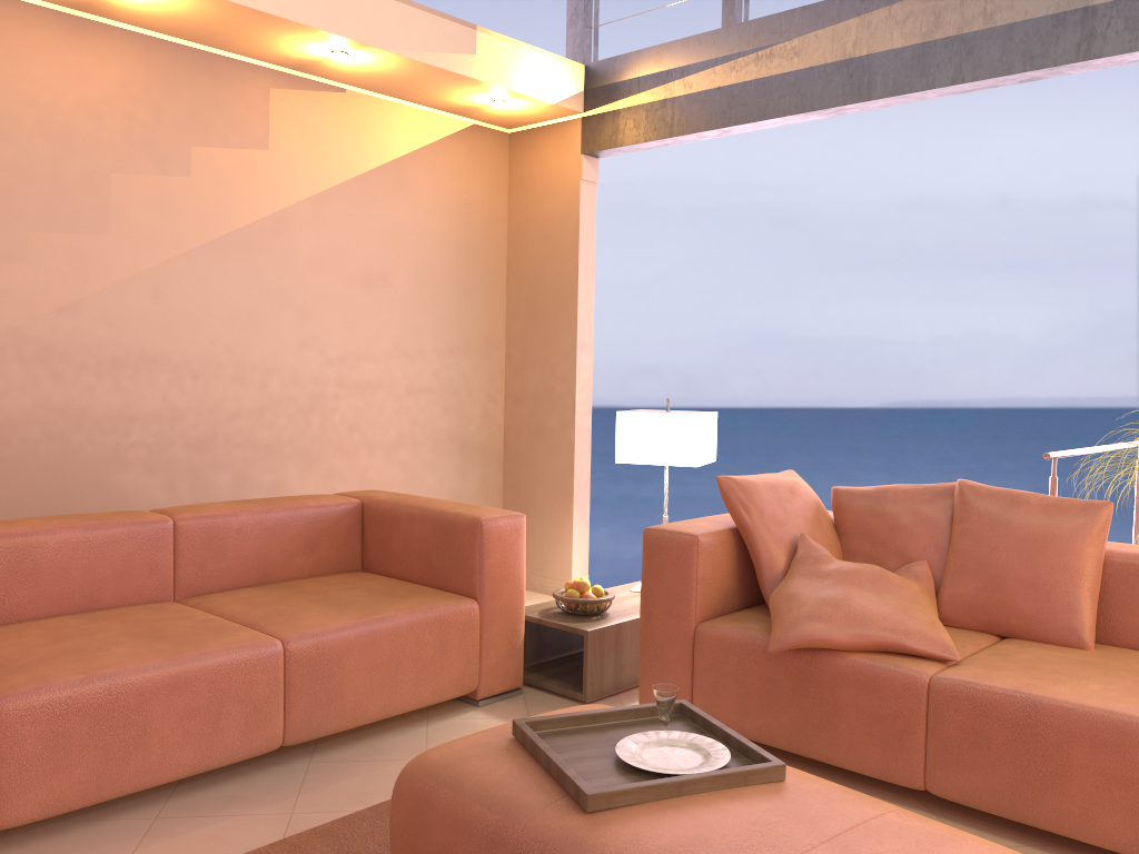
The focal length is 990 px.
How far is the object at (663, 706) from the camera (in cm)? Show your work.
Opposite edges: (675, 684), (664, 725)
Real span ~ 9.6 cm
Span in pixels = sqrt((675 - 664)**2 + (725 - 684)**2) = 42 px
Distance from the camera = focal length * real span / span in pixels = 990 * 9.6 / 42 = 226.3 cm
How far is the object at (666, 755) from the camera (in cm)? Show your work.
Opposite edges: (615, 748), (731, 756)
Real span ~ 24.2 cm
Span in pixels = sqrt((731 - 615)**2 + (756 - 748)**2) = 116 px
Distance from the camera = focal length * real span / span in pixels = 990 * 24.2 / 116 = 206.5 cm
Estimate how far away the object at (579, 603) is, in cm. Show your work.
Opposite edges: (552, 595), (614, 598)
Real span ~ 23.3 cm
Span in pixels = sqrt((614 - 552)**2 + (598 - 595)**2) = 62 px
Distance from the camera = focal length * real span / span in pixels = 990 * 23.3 / 62 = 372.0 cm
